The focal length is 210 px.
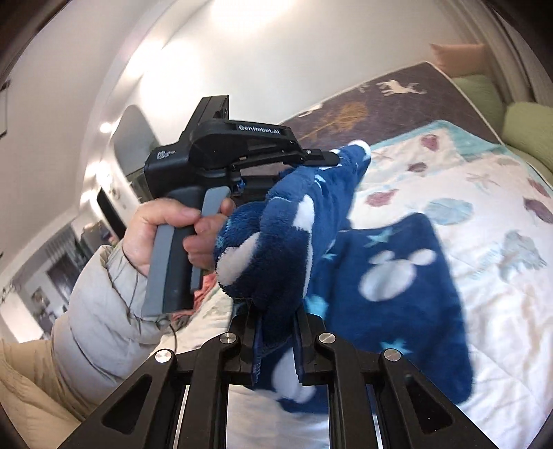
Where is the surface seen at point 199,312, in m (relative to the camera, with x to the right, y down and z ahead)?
(-0.260, 0.229, 0.642)

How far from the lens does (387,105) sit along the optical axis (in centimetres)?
83.1

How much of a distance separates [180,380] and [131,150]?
3269 millimetres

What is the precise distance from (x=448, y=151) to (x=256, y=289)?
3.084 ft

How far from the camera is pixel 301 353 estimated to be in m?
0.073

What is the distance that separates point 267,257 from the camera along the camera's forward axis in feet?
0.294

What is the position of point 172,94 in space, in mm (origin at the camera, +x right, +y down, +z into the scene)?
(-967, -1364, 1410)

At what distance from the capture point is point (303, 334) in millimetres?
82

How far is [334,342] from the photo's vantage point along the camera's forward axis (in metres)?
0.075

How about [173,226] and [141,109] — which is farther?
[141,109]

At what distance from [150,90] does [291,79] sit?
146.3 centimetres

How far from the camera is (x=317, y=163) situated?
0.184 meters

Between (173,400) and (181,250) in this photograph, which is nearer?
(173,400)

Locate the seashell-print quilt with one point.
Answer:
(484, 214)

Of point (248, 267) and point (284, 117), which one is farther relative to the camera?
point (284, 117)

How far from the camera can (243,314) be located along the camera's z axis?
3.81 inches

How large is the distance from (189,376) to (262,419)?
0.553 feet

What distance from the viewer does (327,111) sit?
1071mm

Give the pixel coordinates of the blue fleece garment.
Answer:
(397, 276)
